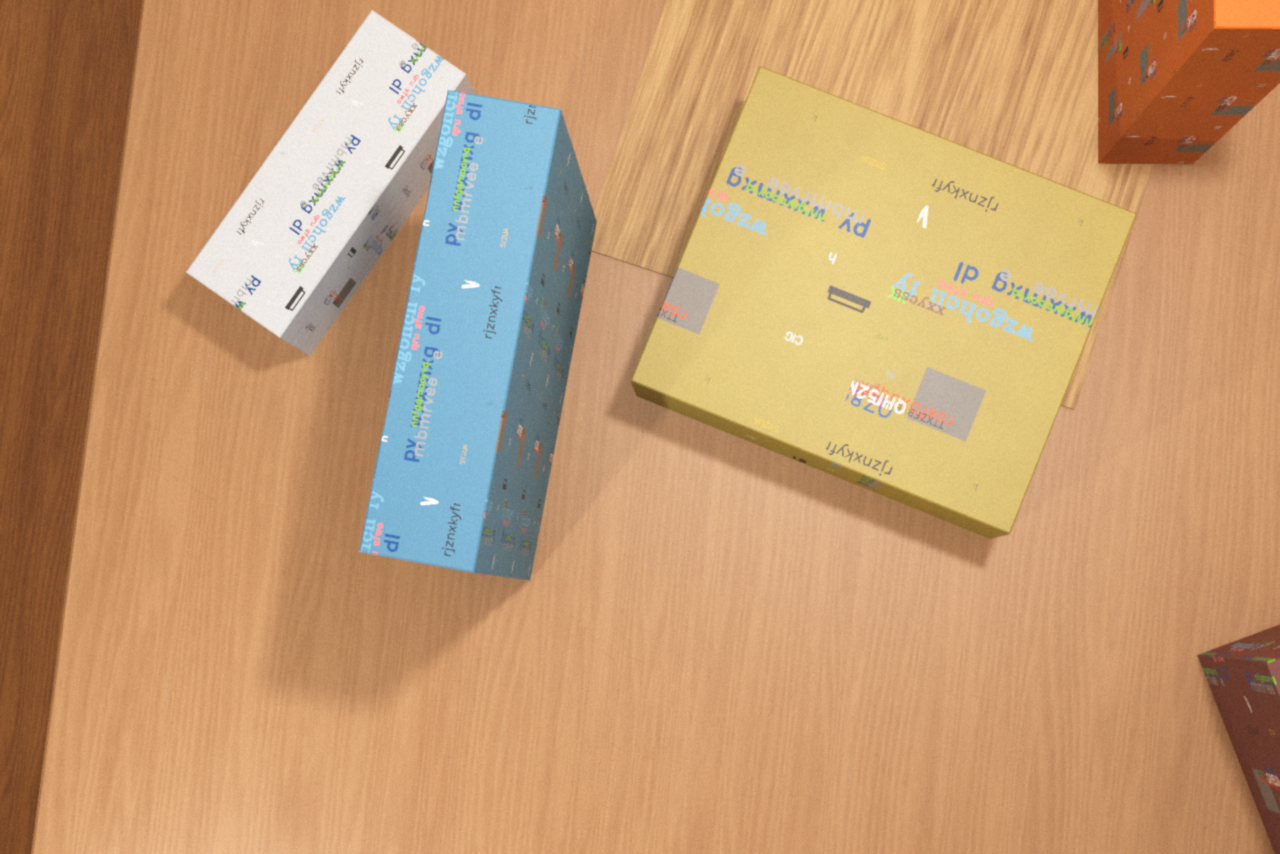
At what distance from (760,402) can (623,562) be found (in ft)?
0.471

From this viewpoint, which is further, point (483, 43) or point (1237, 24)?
point (483, 43)

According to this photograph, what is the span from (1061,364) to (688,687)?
0.913 feet

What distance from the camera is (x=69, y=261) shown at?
6.981ft

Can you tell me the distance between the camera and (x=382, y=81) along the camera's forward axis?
117.7 cm

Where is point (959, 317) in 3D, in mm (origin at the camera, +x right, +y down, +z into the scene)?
(170, -58, 1156)

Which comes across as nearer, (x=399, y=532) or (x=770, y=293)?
(x=399, y=532)

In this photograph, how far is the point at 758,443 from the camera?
1.226m

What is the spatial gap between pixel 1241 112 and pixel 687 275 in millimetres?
297

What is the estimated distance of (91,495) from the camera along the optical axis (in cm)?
125.5

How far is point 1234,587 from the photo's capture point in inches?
48.30

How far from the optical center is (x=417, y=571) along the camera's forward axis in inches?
48.99

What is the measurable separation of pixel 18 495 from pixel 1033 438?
49.54 inches

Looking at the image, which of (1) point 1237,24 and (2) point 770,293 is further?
(2) point 770,293

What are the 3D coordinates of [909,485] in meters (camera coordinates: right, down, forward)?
(0.142, 0.031, 1.150)

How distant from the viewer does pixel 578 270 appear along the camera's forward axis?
1.192 m

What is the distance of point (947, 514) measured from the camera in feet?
3.883

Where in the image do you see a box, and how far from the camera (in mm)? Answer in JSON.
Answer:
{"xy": [333, 186], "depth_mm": 1174}
